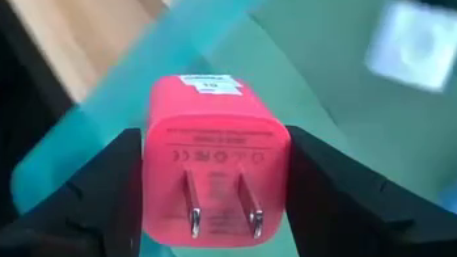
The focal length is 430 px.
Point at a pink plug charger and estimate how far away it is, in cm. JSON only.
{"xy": [218, 140], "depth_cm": 9.7}
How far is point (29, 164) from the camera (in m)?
0.216
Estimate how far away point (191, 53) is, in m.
0.219
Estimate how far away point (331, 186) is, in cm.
7.5
